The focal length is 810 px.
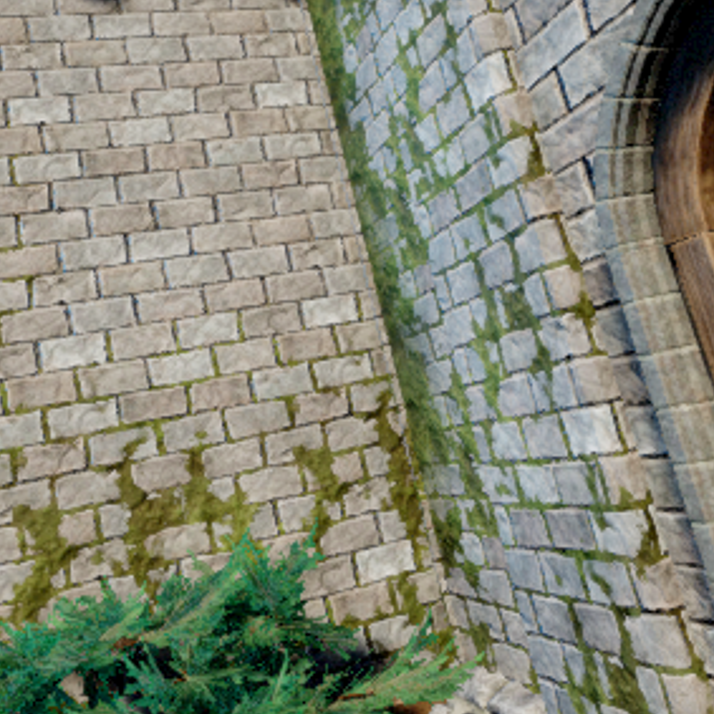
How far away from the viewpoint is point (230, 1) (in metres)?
5.24

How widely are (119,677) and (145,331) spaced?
6.00ft

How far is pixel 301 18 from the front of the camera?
5426 mm

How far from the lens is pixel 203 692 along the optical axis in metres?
3.72

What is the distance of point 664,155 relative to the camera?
9.41ft

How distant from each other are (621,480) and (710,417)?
49 centimetres

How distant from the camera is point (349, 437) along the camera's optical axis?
507 centimetres

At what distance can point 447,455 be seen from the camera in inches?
189

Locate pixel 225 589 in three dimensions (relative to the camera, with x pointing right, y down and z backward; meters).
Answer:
(-0.60, 1.01, -3.74)

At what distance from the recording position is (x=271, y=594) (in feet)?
11.6

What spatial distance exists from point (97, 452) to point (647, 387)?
2.93m

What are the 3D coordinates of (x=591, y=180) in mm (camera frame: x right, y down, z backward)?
(883, -689, -3126)

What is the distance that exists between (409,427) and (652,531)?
2.13m

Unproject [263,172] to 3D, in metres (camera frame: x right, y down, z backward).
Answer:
(-0.62, -1.22, -5.13)

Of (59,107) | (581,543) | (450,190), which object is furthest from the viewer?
(59,107)

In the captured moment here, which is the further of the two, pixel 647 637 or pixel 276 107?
pixel 276 107

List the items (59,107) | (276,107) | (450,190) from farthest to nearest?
(276,107) > (59,107) > (450,190)

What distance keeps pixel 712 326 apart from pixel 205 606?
236 cm

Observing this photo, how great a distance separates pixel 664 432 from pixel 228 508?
262cm

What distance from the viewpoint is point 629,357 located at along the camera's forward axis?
10.4 feet

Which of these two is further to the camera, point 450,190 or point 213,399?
point 213,399

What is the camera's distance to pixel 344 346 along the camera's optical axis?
515cm
